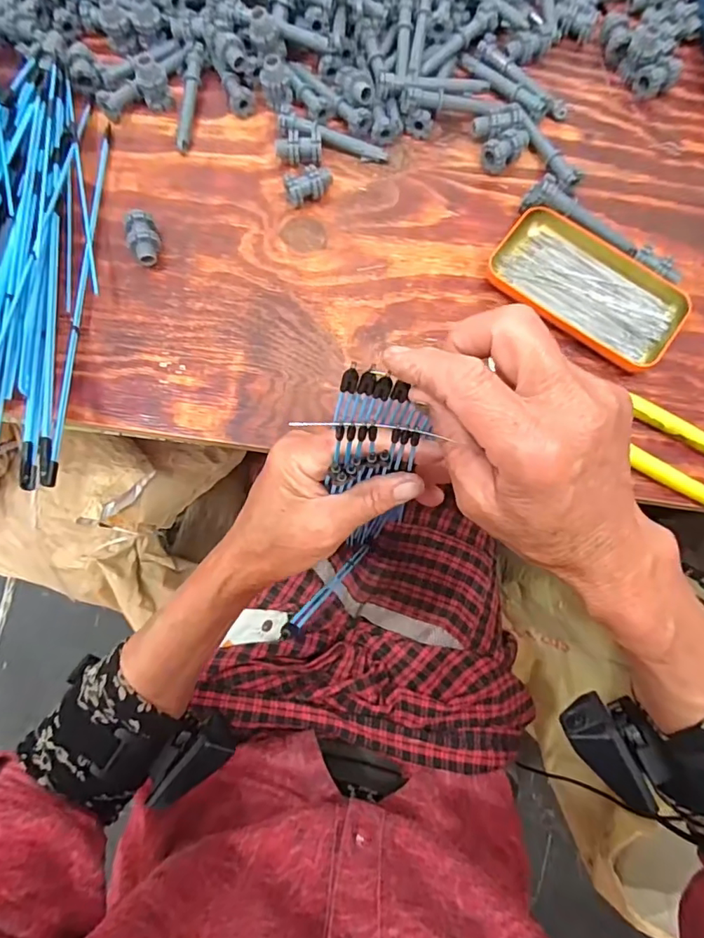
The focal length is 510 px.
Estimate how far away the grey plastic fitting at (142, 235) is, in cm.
39.8
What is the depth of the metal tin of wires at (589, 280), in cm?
39.1
